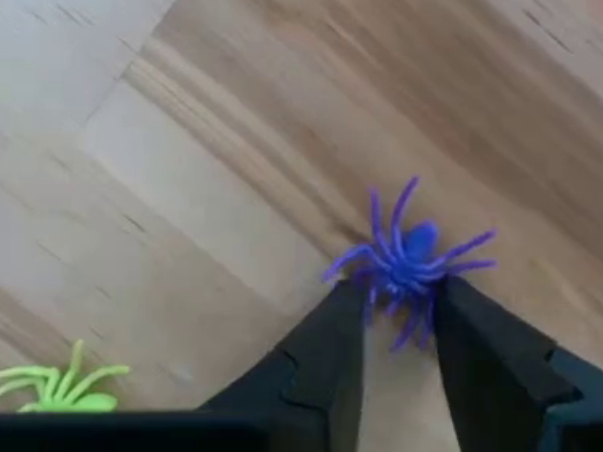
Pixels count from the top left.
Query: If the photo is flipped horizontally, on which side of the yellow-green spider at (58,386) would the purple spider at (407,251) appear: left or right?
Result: left
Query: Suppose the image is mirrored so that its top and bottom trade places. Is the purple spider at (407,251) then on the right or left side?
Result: right
